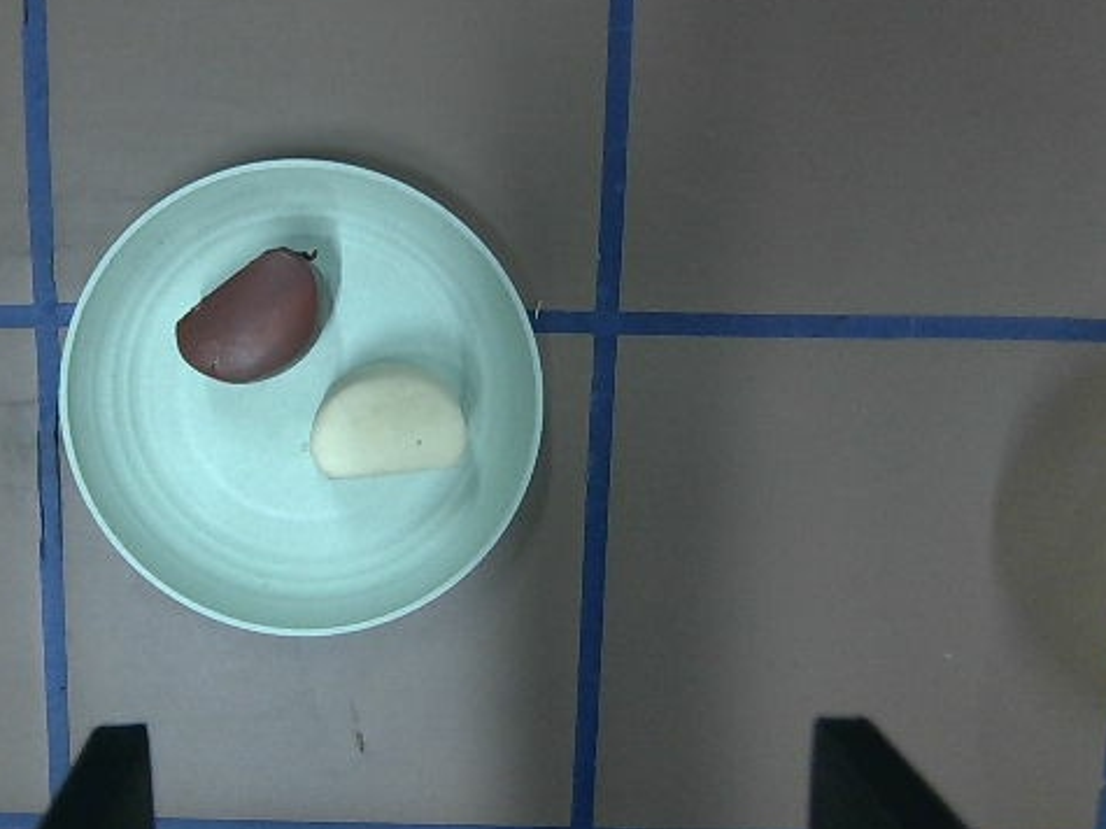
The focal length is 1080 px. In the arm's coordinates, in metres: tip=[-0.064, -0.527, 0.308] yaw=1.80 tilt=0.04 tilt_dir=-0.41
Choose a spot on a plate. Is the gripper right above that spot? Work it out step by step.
Plate: at (194, 473)
Where the gripper would land: (440, 407)
Error right in the picture ≈ -0.108 m
Error up in the picture ≈ -0.035 m
Picture right, in the arm's axes = (cos(yaw), sin(yaw)) = (cos(1.80), sin(1.80)) = (-0.227, 0.974)
Picture up, in the arm's axes = (-sin(yaw), cos(yaw)) = (-0.974, -0.227)
Move = error right · picture right + error up · picture up = -0.108 · (-0.227, 0.974) + (-0.035) · (-0.974, -0.227) = (0.059, -0.097) m
Target = tip + move = (-0.064, -0.527) + (0.059, -0.097) = (-0.005, -0.624) m
Length of the move = √(0.059² + (-0.097)²) = 0.114 m
Lined up (within 0.02 m)? 0.114 ≥ 0.02, so no
